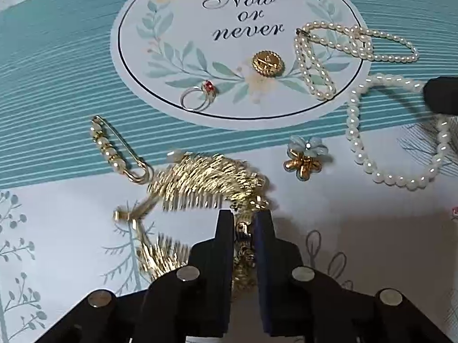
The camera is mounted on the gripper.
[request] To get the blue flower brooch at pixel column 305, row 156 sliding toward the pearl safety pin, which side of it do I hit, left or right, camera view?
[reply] Right.
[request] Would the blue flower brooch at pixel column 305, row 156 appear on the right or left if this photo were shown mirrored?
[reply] Left.
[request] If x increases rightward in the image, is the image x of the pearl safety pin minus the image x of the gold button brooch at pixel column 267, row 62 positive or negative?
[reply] Negative.
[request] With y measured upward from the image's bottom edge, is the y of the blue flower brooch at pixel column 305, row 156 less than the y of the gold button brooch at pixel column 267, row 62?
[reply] Yes.
